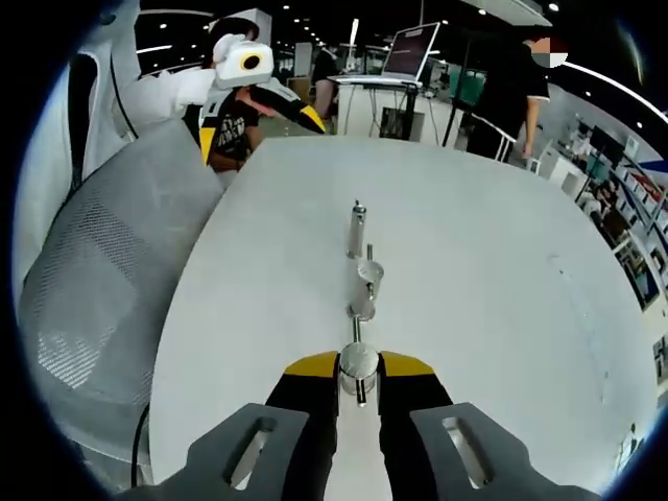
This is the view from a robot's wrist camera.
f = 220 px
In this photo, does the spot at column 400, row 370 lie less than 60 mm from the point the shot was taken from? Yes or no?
no
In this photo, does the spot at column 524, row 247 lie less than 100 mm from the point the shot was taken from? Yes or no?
no
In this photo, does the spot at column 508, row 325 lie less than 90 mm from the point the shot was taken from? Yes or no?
no
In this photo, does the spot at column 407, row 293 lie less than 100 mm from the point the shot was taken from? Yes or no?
no
